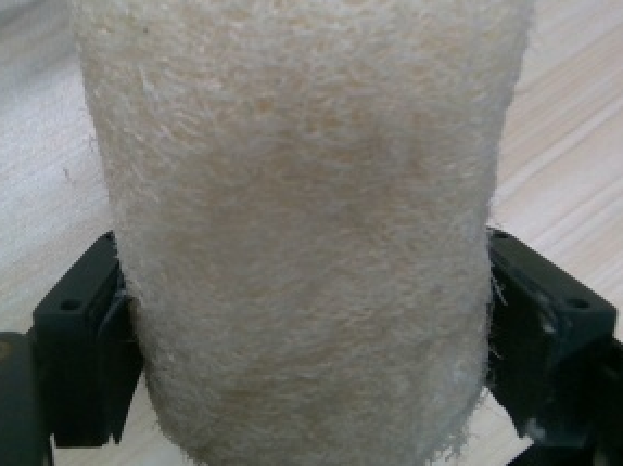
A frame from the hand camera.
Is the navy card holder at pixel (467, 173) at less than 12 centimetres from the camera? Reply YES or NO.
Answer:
not in frame
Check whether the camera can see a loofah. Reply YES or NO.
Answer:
YES
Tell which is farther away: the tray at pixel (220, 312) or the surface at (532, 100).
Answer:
not in the image
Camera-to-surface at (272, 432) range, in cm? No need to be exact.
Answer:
about 7 centimetres
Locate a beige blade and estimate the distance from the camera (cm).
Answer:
not in frame
